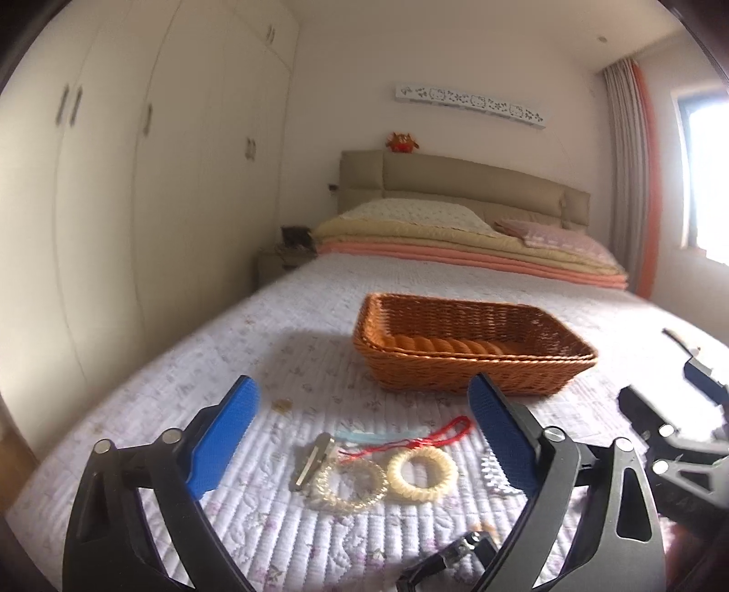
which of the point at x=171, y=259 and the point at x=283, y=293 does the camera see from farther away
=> The point at x=171, y=259
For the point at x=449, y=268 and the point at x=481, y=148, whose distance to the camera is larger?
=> The point at x=481, y=148
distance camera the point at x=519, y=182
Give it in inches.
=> 62.3 in
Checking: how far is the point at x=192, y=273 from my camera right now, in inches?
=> 45.7 in
